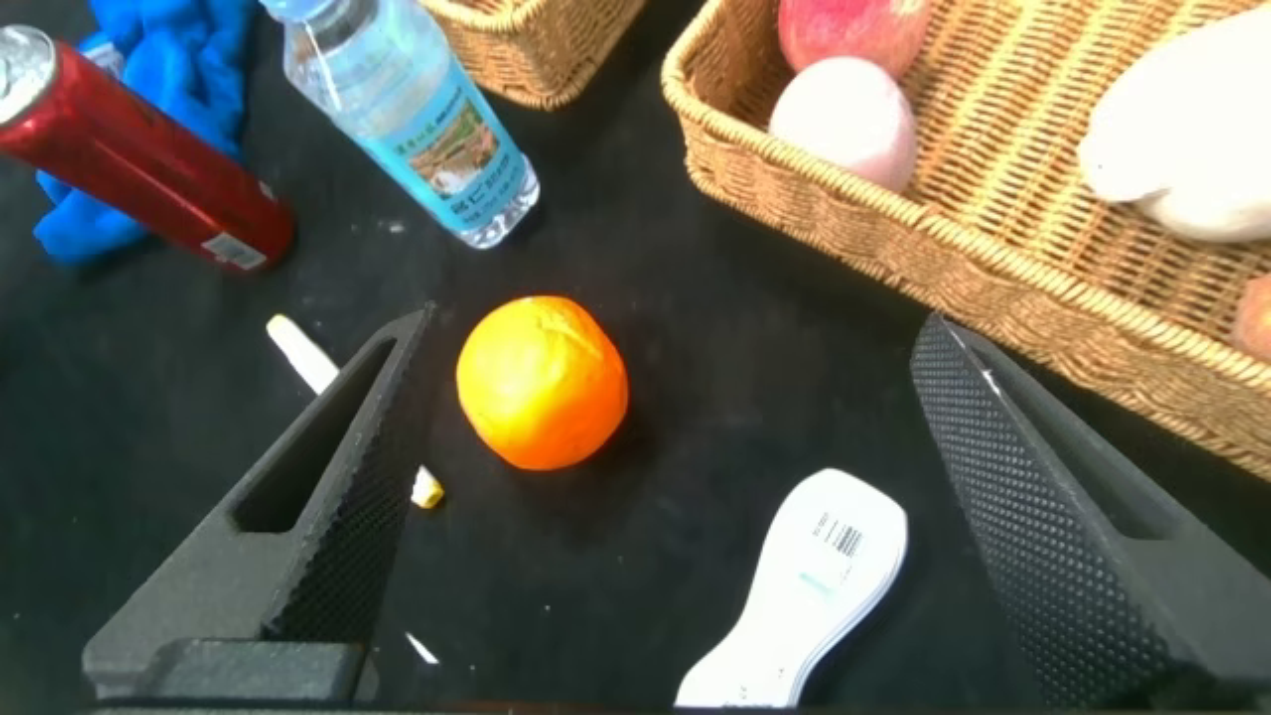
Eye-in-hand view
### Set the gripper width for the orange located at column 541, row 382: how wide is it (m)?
0.074

